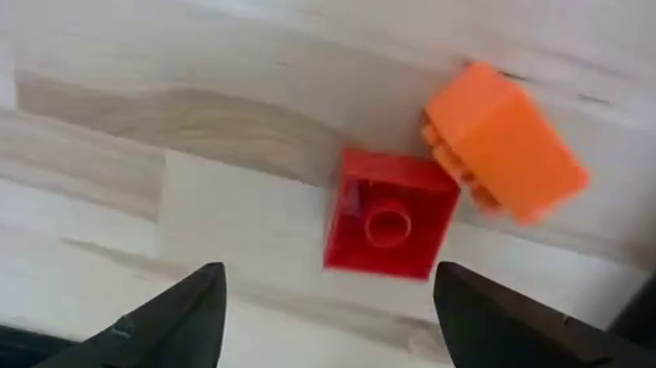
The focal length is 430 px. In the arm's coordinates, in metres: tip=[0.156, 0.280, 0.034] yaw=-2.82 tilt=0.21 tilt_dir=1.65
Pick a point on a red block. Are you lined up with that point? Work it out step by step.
Red block: pixel (398, 192)
Going straight down, the gripper lands at: (339, 232)
Gap right in the image ≈ 0.016 m
Gap up in the image ≈ 0.014 m
Image right, in the arm's axes = (cos(yaw), sin(yaw)) = (cos(-2.82), sin(-2.82)) = (-0.949, -0.316)
Image up, in the arm's axes = (-sin(yaw), cos(yaw)) = (0.316, -0.949)
Move = gap right × image right + gap up × image up = 0.016 × (-0.949, -0.316) + 0.014 × (0.316, -0.949) = (-0.011, -0.018) m
New position = tip + move = (0.156, 0.280) + (-0.011, -0.018) = (0.145, 0.262) m
Distance to move = √((-0.011)² + (-0.018)²) = 0.021 m
Lined up (within 0.02 m)? 0.021 ≥ 0.02, so no
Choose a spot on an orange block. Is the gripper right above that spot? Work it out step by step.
Orange block: pixel (492, 139)
Going straight down, the gripper lands at: (339, 232)
Gap right in the image ≈ 0.034 m
Gap up in the image ≈ 0.034 m
Image right, in the arm's axes = (cos(yaw), sin(yaw)) = (cos(-2.82), sin(-2.82)) = (-0.949, -0.316)
Image up, in the arm's axes = (-sin(yaw), cos(yaw)) = (0.316, -0.949)
Move = gap right × image right + gap up × image up = 0.034 × (-0.949, -0.316) + 0.034 × (0.316, -0.949) = (-0.022, -0.043) m
New position = tip + move = (0.156, 0.280) + (-0.022, -0.043) = (0.134, 0.237) m
Distance to move = √((-0.022)² + (-0.043)²) = 0.048 m
Lined up (within 0.02 m)? 0.048 ≥ 0.02, so no
